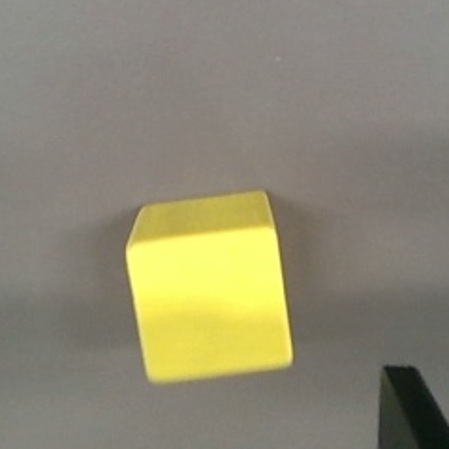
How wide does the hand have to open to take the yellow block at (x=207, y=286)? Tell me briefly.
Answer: I'd estimate 5.1 cm.
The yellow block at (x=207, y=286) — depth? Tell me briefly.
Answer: That's 24.2 cm.
